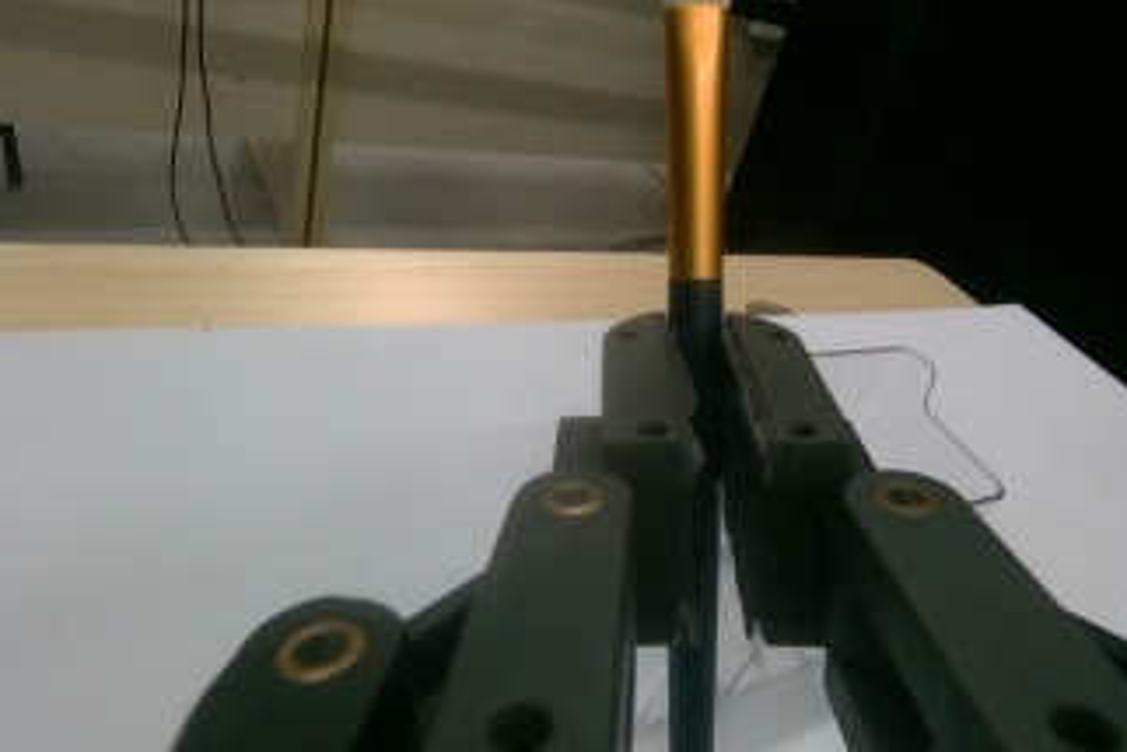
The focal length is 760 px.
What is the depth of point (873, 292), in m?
0.62
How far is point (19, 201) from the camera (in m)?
1.28
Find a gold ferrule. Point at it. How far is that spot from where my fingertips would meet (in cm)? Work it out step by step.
Where the fingertips would meet: at (689, 382), depth ≈ 11.4 cm
Gold ferrule: at (691, 22), depth ≈ 8.8 cm
Forward = object depth - fingertip depth = 8.8 - 11.4 = -2.6 cm
Right of the fingertips ≈ -0.2 cm
Down from the fingertips ≈ -4.3 cm
Distance = sqrt(forward^2 + right^2 + down^2) = sqrt((-2.6)^2 + (-0.2)^2 + (-4.3)^2) = 5.0 cm
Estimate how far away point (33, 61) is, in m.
1.07
